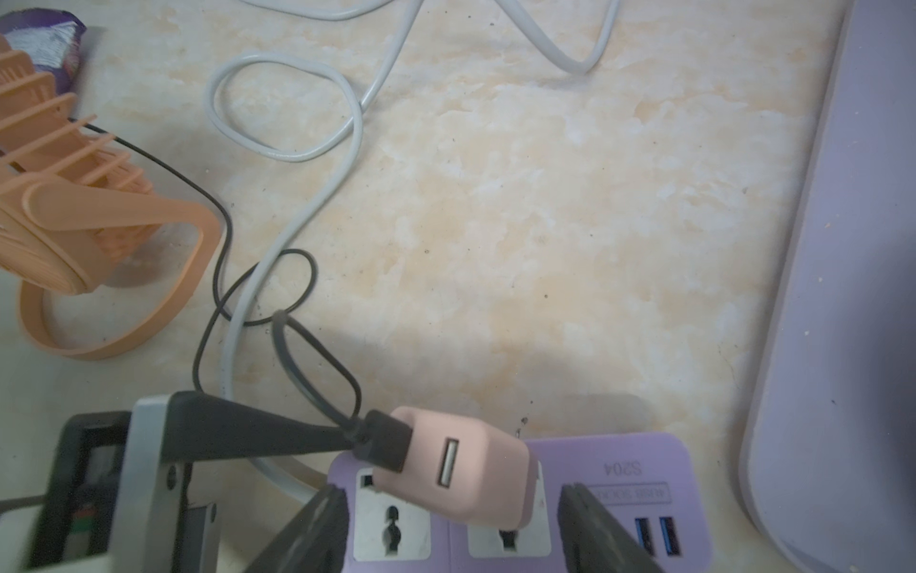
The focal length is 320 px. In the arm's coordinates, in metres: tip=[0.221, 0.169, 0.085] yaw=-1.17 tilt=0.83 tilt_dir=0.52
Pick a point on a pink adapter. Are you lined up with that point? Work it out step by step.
Pink adapter: pixel (471, 472)
Spot straight below the gripper: (455, 483)
Error right in the picture ≈ 0.006 m
Error up in the picture ≈ 0.003 m
Picture right, in the arm's axes = (cos(yaw), sin(yaw)) = (cos(-1.17), sin(-1.17)) = (0.390, -0.921)
Picture up, in the arm's axes = (-sin(yaw), cos(yaw)) = (0.921, 0.390)
Move = error right × picture right + error up × picture up = 0.006 × (0.390, -0.921) + 0.003 × (0.921, 0.390) = (0.005, -0.004) m
Target = tip + move = (0.221, 0.169) + (0.005, -0.004) = (0.226, 0.165) m
Length of the move = √(0.005² + (-0.004)²) = 0.006 m
Lined up (within 0.02 m)? 0.006 < 0.02, so yes
